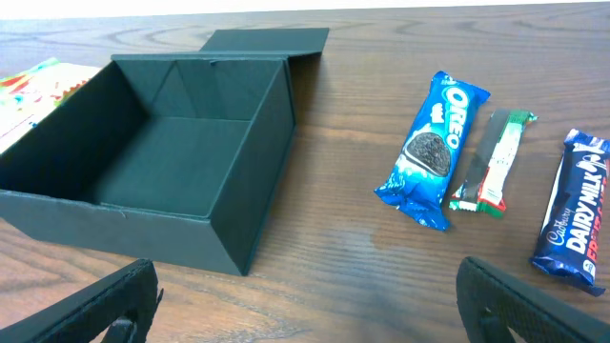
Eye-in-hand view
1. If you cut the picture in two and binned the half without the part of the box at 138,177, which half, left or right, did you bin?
right
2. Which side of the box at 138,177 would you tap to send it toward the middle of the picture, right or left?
left
